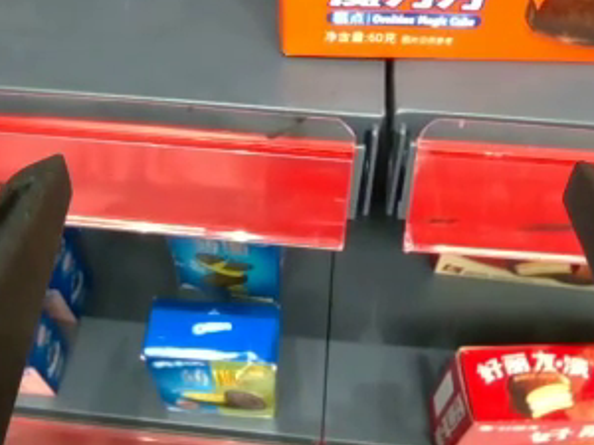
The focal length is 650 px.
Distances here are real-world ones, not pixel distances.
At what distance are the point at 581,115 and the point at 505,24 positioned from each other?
38 millimetres

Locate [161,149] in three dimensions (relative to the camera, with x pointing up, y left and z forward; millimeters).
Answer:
(24, 44, 207)

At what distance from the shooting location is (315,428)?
561mm

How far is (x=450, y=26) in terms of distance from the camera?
209 mm

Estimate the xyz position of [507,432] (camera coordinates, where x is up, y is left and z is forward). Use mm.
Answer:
(-150, -151, 473)

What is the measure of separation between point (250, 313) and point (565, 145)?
1.015ft

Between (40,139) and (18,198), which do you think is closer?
(18,198)

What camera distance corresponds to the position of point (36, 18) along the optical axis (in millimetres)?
232

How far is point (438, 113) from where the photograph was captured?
8.29 inches

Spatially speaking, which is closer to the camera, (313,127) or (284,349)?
(313,127)

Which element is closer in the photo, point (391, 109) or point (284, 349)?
point (391, 109)

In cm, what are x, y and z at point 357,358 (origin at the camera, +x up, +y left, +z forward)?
(-12.3, -5.4, 59.1)

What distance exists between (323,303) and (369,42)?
42.8 cm

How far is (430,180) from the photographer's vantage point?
21.0 centimetres

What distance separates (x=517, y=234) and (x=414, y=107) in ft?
0.183

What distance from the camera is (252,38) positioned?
0.227 meters

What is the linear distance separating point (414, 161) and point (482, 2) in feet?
0.176

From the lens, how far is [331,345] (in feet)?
1.963

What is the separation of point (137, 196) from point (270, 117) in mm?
53

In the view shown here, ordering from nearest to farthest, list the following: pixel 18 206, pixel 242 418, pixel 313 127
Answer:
1. pixel 18 206
2. pixel 313 127
3. pixel 242 418

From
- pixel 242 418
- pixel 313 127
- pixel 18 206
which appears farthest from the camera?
pixel 242 418

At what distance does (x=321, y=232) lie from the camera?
0.225 m

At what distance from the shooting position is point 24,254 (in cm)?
9.8
